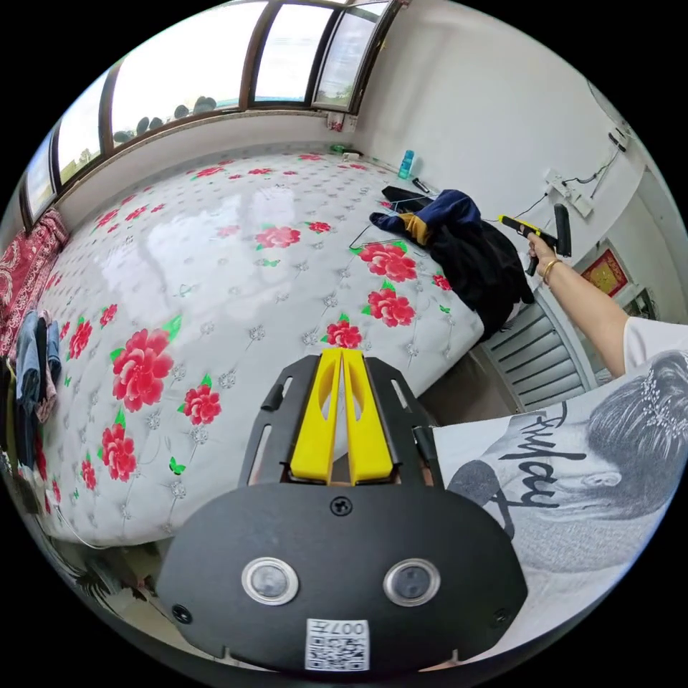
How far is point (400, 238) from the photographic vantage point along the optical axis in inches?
15.82

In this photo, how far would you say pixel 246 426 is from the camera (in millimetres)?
195

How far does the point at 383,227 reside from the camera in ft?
1.328
